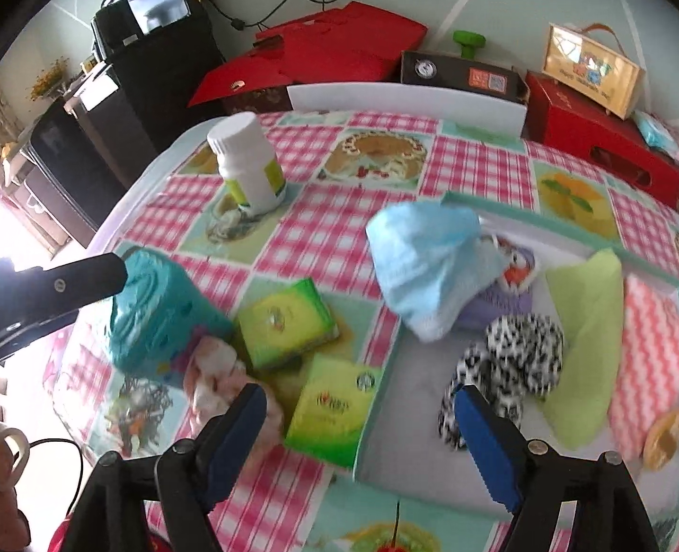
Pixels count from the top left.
Input: Q: distance between the point at (320,263) and the point at (273,81) in inches? Reply in plain English.
Output: The distance of the point at (320,263) from the point at (273,81) is about 18.1 inches.
Input: Give the depth of the point at (256,161) relative to the camera. Measure in inches. Reply in plain English.
Output: Seen from the camera, the point at (256,161) lies at a depth of 9.9 inches.
Input: Quick one: the point at (293,102) or the point at (573,337), which is farther out from the camera? Reply in plain English.
Output: Seen from the camera, of the point at (573,337) and the point at (293,102) the further one is the point at (293,102).
